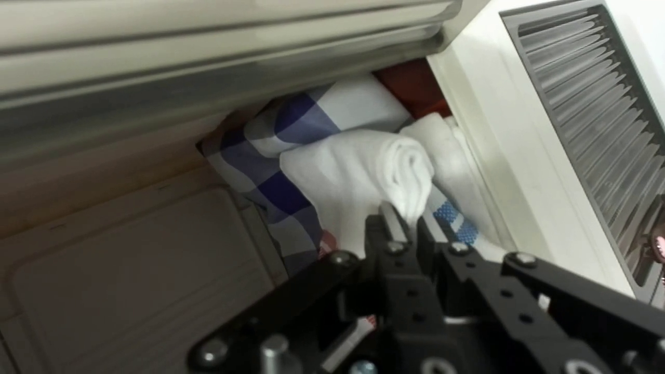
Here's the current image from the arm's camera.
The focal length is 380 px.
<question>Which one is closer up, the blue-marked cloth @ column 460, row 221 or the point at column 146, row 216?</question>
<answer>the blue-marked cloth @ column 460, row 221</answer>
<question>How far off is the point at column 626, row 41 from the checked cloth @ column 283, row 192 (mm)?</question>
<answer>approx. 339 mm</answer>
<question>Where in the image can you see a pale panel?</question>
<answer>column 141, row 281</answer>
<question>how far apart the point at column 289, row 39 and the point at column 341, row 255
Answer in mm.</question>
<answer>approx. 70 mm</answer>
